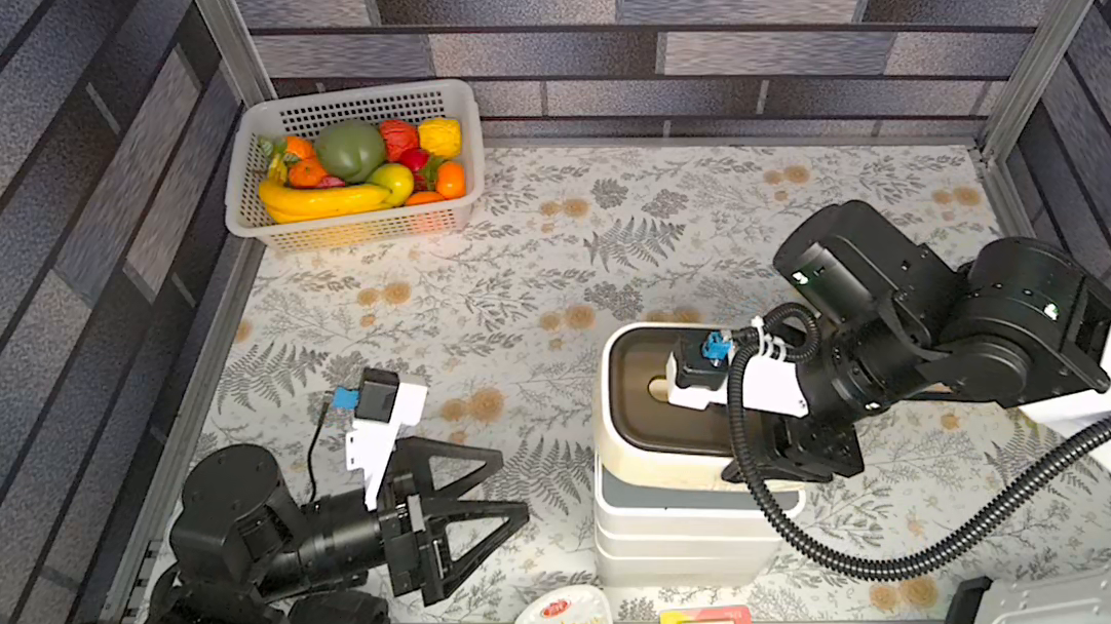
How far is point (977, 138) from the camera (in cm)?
127.3
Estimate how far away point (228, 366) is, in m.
0.978
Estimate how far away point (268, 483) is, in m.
0.471
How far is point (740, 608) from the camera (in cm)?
79.5
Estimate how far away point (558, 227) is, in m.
1.128
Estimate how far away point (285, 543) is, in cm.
49.9
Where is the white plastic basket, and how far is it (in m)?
(350, 165), 1.089 m
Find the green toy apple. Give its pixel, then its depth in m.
(397, 178), 1.068 m
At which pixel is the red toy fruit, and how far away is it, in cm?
(399, 137), 115.2 cm
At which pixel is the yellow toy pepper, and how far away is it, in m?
(441, 137), 1.166 m
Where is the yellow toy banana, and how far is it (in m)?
(279, 202), 1.068 m
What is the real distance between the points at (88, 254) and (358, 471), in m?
0.482
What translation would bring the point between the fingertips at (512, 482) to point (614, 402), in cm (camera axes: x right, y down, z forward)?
8.0, -6.6, -1.4
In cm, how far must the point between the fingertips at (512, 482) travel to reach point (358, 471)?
11.8
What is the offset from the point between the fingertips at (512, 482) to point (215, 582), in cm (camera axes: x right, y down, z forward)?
-17.4, 2.1, -11.6
